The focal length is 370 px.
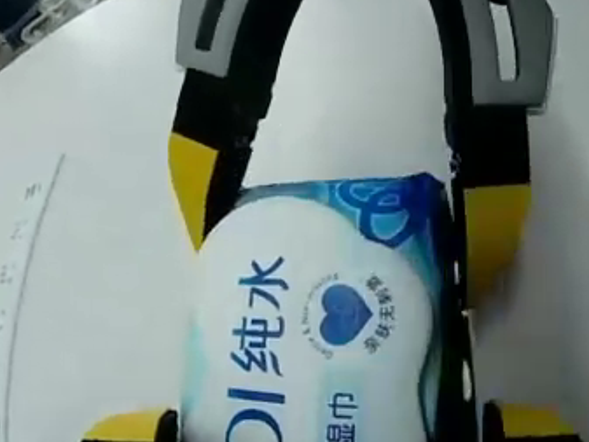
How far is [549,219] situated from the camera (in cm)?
15.6

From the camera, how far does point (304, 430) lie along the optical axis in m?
0.085

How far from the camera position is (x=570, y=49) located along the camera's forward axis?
0.684ft

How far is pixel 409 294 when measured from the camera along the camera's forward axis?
0.303 feet

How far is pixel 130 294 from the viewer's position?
20.1 cm

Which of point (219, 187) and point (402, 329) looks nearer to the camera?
point (402, 329)

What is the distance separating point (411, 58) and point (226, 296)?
0.213 meters

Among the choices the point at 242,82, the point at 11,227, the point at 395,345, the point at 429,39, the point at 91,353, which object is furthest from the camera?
the point at 11,227

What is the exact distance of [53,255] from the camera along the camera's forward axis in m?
0.239

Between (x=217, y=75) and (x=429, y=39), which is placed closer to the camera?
(x=217, y=75)

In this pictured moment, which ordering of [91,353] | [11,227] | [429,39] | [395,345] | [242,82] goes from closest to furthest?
[395,345]
[242,82]
[91,353]
[429,39]
[11,227]

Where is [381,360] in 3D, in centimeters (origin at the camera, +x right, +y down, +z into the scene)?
(2.2, 3.5, 8.7)

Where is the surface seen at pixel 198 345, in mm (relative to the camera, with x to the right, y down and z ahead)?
(-30, 38, 107)

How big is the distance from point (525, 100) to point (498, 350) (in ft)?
0.355

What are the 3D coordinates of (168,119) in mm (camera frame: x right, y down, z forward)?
(-99, -80, 271)

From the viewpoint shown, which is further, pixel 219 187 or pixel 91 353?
pixel 91 353

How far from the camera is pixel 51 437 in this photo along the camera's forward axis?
6.64 inches

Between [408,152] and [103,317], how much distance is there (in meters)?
0.203

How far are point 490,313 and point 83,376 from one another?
226 millimetres

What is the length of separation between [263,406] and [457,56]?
0.359 ft

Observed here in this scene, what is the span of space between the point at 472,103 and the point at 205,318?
0.098m

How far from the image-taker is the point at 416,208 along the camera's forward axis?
0.379 ft

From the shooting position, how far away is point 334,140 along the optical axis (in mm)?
214
